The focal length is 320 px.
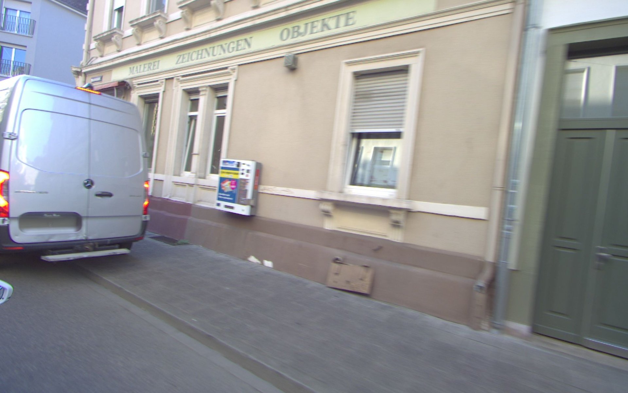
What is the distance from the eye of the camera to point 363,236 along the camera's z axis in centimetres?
508

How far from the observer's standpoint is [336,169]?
5.48 meters

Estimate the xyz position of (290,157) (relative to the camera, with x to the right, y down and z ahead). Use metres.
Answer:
(-0.47, -0.86, 6.03)

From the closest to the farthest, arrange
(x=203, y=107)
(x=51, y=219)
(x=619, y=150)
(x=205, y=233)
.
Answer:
(x=619, y=150)
(x=51, y=219)
(x=205, y=233)
(x=203, y=107)

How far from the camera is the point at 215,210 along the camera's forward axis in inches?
280

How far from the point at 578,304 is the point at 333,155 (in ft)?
12.3

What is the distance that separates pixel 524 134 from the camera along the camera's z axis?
3806 millimetres

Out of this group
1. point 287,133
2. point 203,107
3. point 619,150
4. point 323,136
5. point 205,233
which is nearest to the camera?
point 619,150

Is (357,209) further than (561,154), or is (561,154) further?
(357,209)

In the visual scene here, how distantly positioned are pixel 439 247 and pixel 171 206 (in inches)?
253

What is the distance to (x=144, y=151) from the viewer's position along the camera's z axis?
212 inches

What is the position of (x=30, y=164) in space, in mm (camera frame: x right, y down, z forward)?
(-3665, -504, 4151)

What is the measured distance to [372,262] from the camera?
4833 millimetres

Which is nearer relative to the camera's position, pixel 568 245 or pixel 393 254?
pixel 568 245

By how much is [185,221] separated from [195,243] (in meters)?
0.70

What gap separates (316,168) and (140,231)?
312 cm

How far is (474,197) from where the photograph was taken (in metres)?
4.26

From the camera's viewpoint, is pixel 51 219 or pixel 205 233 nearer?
pixel 51 219

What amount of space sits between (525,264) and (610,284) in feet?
2.76

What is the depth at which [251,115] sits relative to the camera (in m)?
6.70

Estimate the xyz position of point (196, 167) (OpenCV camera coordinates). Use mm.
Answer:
(-2826, -869, 7681)

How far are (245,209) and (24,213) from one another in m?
3.17

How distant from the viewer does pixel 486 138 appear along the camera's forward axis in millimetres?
4207
